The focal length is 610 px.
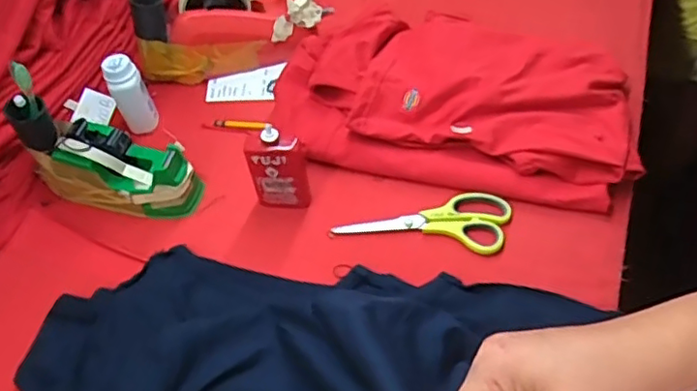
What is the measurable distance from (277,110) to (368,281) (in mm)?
255

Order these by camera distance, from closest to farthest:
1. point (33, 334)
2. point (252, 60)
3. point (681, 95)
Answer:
point (33, 334) → point (252, 60) → point (681, 95)

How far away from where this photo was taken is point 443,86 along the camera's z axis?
2.390ft

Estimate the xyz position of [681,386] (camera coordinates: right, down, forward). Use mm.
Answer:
(172, 99, 318)

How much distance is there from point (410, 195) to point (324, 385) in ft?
0.858

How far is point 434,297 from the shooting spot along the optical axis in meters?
0.571

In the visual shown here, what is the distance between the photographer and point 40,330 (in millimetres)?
599

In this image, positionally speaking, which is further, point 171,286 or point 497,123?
point 497,123

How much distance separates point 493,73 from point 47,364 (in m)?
0.571

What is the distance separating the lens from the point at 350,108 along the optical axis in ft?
2.347

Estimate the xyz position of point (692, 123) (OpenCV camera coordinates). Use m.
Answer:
(0.805, -0.169, 1.436)

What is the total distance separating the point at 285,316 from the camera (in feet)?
1.853

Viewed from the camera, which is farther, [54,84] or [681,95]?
[681,95]

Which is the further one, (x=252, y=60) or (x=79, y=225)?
(x=252, y=60)

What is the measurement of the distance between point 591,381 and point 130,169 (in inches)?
20.37

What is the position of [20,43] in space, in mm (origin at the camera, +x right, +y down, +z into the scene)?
(-385, -179, 720)

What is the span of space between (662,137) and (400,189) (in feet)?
3.466

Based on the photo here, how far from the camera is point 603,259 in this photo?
2.030 feet

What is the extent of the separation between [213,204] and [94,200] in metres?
0.132

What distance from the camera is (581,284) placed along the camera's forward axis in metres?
0.608

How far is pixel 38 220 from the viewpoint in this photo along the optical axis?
69.1 centimetres

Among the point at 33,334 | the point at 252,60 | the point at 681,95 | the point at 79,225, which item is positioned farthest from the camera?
the point at 681,95

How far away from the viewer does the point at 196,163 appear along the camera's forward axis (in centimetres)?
72.5
